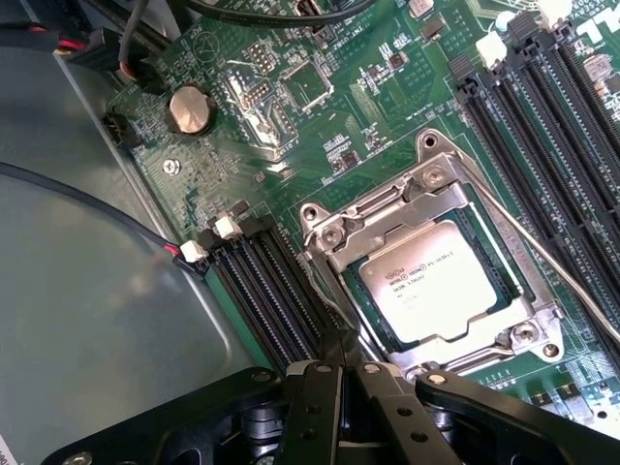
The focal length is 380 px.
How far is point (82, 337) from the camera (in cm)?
12.3
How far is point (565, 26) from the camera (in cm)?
11.6
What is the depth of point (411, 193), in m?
0.149
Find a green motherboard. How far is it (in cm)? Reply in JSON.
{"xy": [320, 135], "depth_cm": 15.8}
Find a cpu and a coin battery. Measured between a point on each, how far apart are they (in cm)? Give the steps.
Cpu: at (436, 281), depth ≈ 14.8 cm
Coin battery: at (189, 109), depth ≈ 16.6 cm
Difference in the image plane ≈ 12.5 cm
Depth difference = 16.6 - 14.8 = 1.8 cm
Straight-line distance = √(difference in the image plane² + depth difference²) = √(12.5² + 1.8²) = 12.6 cm
